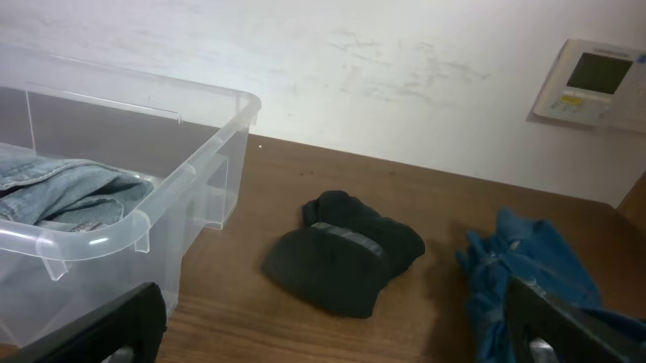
Question: Locate the black garment @ (324, 266) first; is the blue garment @ (71, 195) on its left or right side in the image?
Answer: left

Question: To get to the black garment @ (324, 266), does the blue garment @ (71, 195) need to travel up or down in the frame?
Answer: down

Question: In the robot's view, is the black garment @ (324, 266) narrower than 2in?
Answer: No

